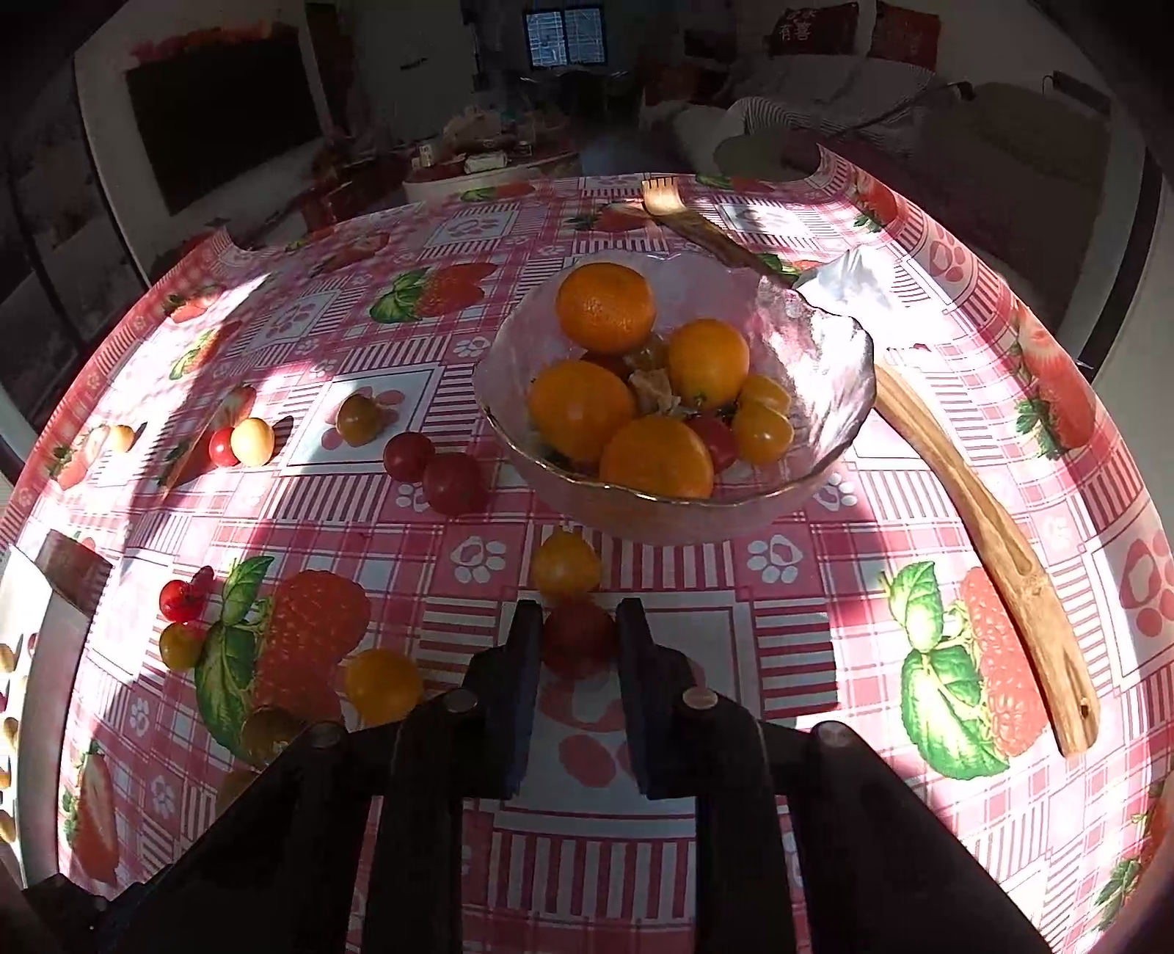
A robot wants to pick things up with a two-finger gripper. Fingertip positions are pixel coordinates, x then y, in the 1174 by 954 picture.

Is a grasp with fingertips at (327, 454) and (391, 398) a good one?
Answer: Yes

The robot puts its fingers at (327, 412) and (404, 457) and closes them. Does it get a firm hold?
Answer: No

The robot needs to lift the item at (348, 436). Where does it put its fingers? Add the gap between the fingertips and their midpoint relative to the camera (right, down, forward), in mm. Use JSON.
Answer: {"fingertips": [[336, 454], [393, 404]], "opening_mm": 34, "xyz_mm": [-93, -32, 182]}

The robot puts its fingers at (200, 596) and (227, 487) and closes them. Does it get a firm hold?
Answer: No

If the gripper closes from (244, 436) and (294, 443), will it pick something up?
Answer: No

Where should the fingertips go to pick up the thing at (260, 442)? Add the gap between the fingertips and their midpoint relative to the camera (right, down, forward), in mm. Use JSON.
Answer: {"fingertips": [[228, 481], [292, 419]], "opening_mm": 46, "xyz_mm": [-157, -25, 184]}

